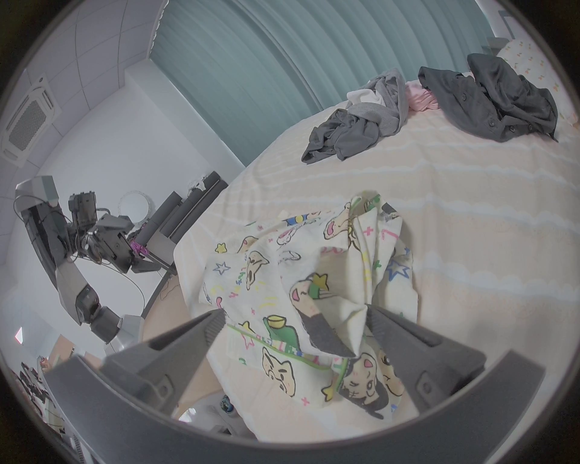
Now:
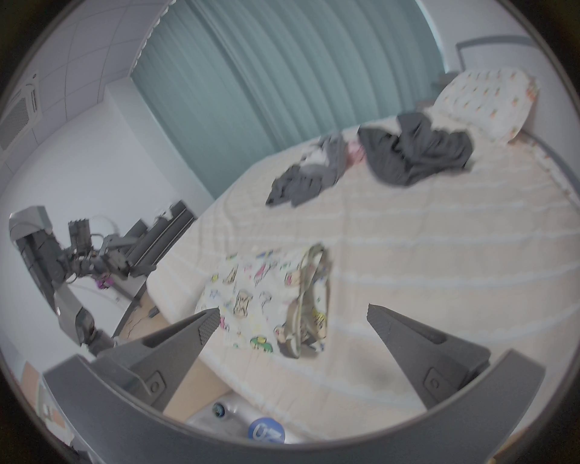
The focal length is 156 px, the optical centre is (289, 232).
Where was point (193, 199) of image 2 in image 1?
[225, 169]
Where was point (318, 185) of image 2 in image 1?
[375, 132]
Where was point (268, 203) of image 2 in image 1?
[305, 159]
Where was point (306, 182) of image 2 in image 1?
[358, 126]
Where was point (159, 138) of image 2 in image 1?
[188, 111]
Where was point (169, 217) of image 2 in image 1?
[202, 187]
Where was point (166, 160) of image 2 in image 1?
[196, 132]
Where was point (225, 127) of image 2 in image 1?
[255, 91]
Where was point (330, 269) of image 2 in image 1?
[417, 253]
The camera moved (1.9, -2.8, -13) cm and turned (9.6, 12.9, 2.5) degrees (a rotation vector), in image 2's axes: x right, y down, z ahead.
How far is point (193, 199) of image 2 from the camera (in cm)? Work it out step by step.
Same point in image 1: (225, 169)
Lens distortion: too large to triangulate
Estimated depth ≈ 233.1 cm
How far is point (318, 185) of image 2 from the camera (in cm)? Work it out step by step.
Same point in image 1: (375, 132)
Lens distortion: too large to triangulate
Estimated depth ≈ 47.2 cm
